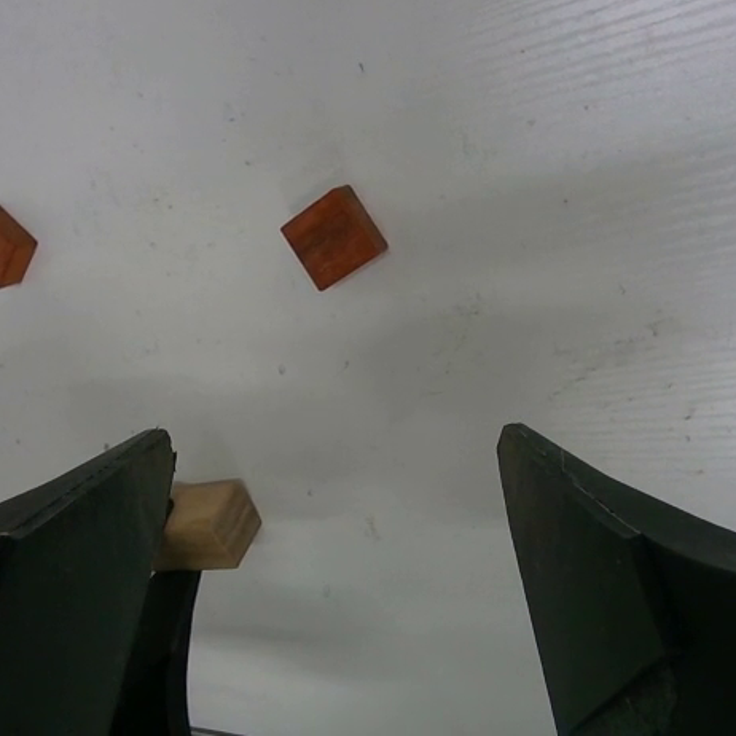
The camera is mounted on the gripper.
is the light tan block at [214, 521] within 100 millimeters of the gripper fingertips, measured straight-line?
no
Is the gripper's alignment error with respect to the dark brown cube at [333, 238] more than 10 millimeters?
yes
